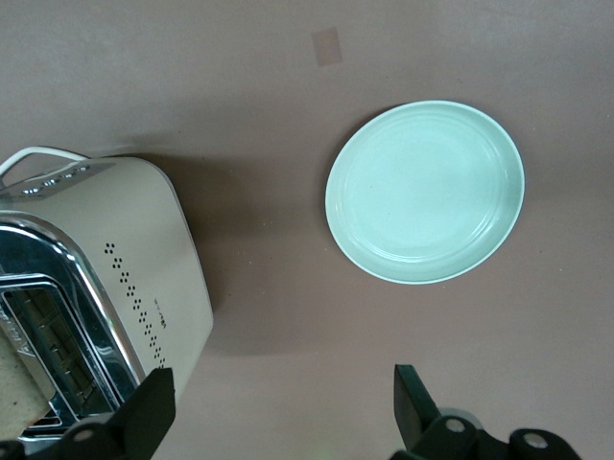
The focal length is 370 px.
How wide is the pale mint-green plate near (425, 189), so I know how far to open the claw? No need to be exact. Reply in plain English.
I'd estimate 20 cm.
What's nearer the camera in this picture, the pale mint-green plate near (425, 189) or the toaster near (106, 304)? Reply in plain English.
The toaster is the nearer one.
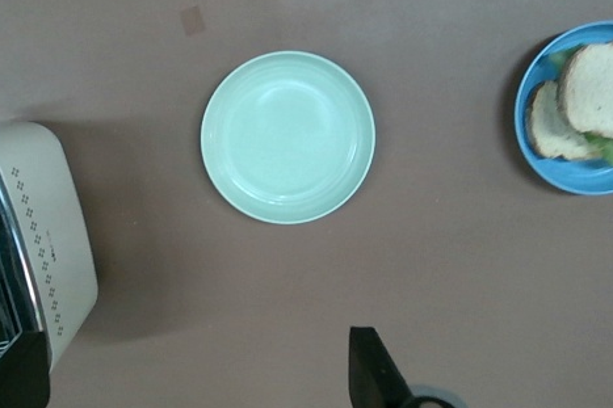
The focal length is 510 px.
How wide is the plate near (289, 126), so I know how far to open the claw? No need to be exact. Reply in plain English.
I'd estimate 20 cm.
